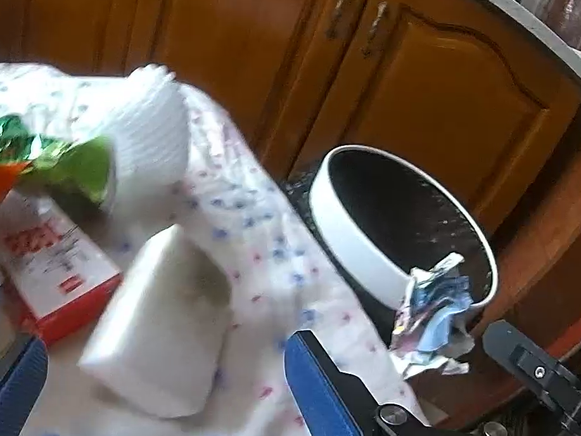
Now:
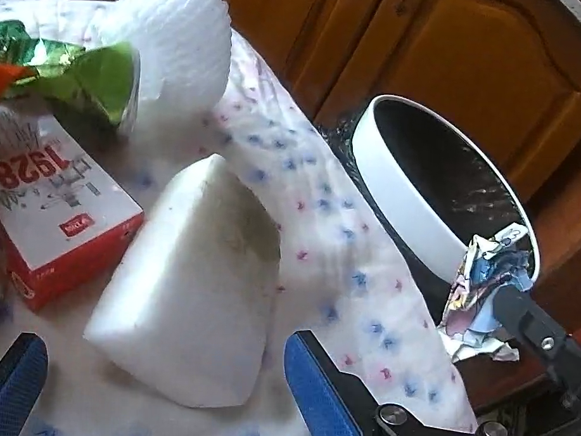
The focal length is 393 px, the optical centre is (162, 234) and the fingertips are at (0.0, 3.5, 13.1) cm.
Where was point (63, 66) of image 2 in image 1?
[55, 159]
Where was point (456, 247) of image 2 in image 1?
[401, 279]
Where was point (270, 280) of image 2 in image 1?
[222, 321]
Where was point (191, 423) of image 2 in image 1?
[163, 430]
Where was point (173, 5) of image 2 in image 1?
[140, 102]
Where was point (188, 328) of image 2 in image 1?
[153, 357]
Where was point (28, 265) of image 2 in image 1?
[36, 314]
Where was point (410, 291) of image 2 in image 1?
[358, 321]
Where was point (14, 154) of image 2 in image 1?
[21, 230]
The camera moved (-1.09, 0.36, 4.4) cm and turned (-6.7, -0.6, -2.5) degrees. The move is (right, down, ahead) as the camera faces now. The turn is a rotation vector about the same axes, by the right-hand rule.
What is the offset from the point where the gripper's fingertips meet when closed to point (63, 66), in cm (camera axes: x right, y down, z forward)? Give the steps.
Same point in image 1: (55, 159)
Lens distortion: too large to triangulate
Depth by eye ≈ 13.7 cm
Right of the camera ≈ -3.8 cm
Down from the camera ≈ -6.5 cm
Offset = (right, down, depth) - fingertips = (-3.8, -6.5, 13.7) - (0.0, 3.5, 13.1) = (-3.8, -10.0, 0.6) cm
Between the fingers? no
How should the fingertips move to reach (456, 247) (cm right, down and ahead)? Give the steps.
Same point in image 1: (401, 279)
Lens distortion: too large to triangulate
Depth by eye ≈ 17.8 cm
Right of the camera ≈ 16.8 cm
Down from the camera ≈ 0.7 cm
Offset = (right, down, depth) - fingertips = (16.8, 0.7, 17.8) - (0.0, 3.5, 13.1) = (16.8, -2.8, 4.7) cm
Between the fingers? no
